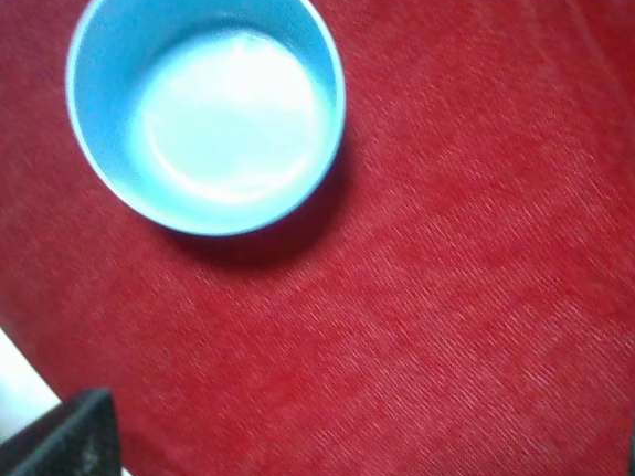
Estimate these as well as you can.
Input: What is the depth gap between the gripper fingertips and the bowl seen at [207, 98], along the approach direction only?
A. 36.9 centimetres
B. 23.3 centimetres
C. 9.3 centimetres
D. 14.8 centimetres
Output: B. 23.3 centimetres
Input: Determine the left-right offset of the bowl seen at [207, 98] from the fingertips.
A. right: 7.4 centimetres
B. left: 7.4 centimetres
Output: B. left: 7.4 centimetres
Input: In the camera's picture, would you move the gripper up or down to point at the bowl seen at [207, 98]?
A. up
B. down
Output: A. up
